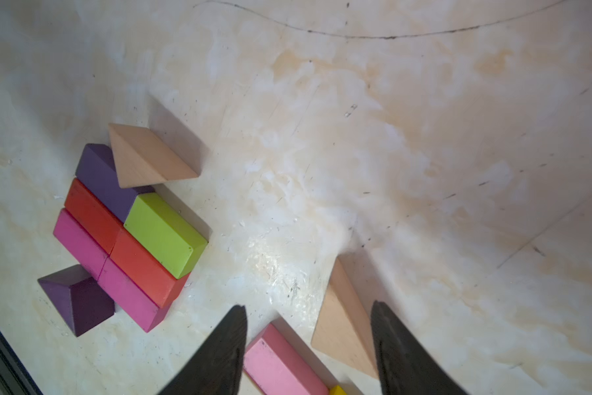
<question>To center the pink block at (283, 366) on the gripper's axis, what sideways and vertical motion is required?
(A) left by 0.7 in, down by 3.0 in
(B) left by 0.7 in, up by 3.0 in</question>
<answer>A</answer>
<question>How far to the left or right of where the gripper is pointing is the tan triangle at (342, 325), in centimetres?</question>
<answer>Right by 2.0 cm</answer>
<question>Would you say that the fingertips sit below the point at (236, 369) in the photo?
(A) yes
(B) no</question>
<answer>B</answer>
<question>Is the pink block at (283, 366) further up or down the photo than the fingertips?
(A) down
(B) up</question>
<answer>A</answer>
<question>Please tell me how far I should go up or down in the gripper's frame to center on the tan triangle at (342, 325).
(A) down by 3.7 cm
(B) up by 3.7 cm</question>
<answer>A</answer>
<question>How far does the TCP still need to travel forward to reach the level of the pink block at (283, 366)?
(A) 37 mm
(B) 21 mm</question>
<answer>B</answer>
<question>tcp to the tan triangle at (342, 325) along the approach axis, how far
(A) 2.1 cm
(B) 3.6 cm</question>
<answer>A</answer>
